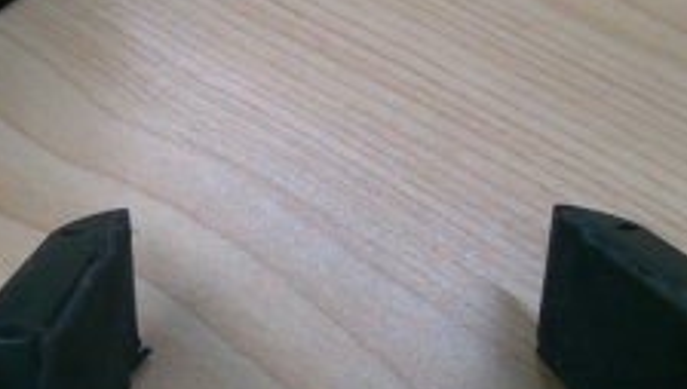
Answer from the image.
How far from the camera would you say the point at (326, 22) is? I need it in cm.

approximately 14.1 cm

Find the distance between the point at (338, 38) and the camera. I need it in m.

approximately 0.139 m

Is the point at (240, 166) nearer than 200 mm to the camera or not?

yes

